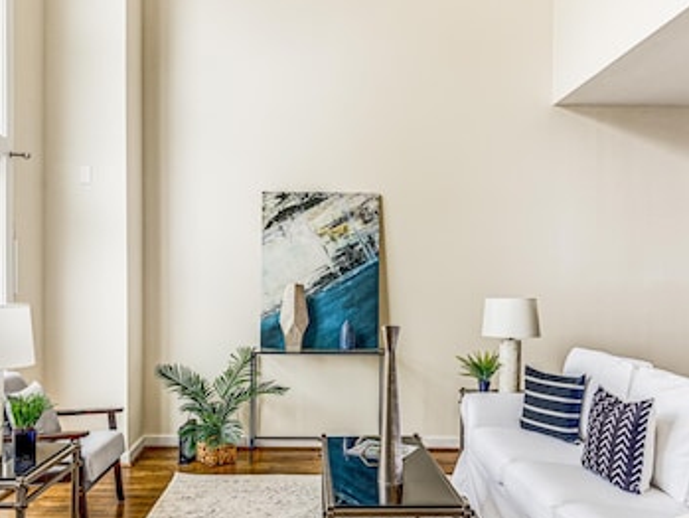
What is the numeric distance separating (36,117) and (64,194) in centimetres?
55

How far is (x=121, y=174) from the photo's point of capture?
179 inches

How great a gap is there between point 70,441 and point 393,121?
331 centimetres

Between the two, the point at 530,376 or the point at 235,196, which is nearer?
the point at 530,376

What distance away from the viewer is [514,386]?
426cm

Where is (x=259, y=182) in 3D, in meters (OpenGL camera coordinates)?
(-0.67, 0.58, -5.02)

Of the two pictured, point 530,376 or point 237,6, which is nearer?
point 530,376

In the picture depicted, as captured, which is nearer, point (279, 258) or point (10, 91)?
point (10, 91)

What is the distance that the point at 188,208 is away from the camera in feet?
16.4

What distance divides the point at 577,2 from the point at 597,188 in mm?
1380

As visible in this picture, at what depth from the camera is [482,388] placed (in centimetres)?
454

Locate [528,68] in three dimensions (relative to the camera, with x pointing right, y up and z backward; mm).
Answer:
(1420, 1479, -5200)

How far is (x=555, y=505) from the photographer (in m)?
2.47

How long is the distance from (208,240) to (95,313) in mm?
1008

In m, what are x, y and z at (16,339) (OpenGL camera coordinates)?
(-1.37, -0.33, -2.61)

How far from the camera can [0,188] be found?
161 inches

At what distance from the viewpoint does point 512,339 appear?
14.0ft

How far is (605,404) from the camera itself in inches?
121

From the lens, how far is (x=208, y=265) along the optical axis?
4981 mm

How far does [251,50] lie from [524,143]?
7.35ft

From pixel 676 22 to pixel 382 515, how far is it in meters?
2.96
